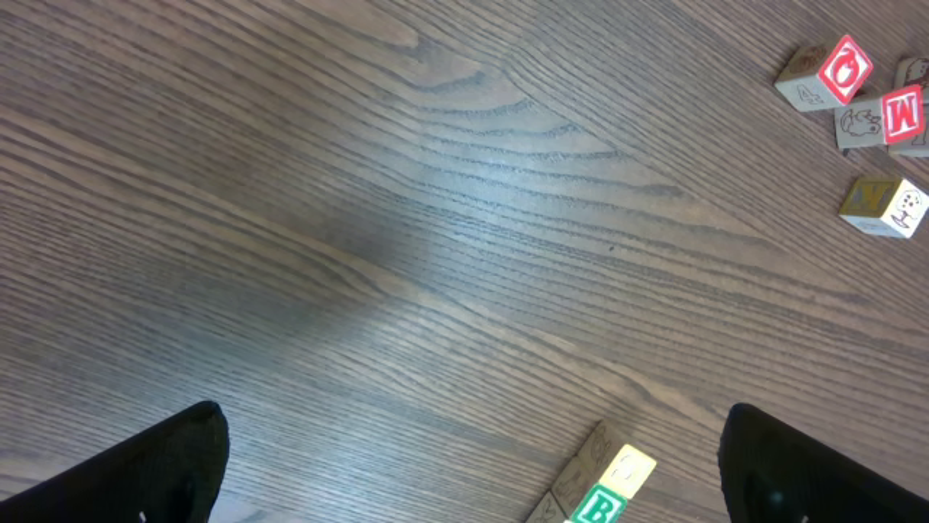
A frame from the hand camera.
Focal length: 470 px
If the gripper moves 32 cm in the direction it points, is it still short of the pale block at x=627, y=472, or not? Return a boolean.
False
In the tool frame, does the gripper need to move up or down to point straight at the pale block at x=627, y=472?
Down
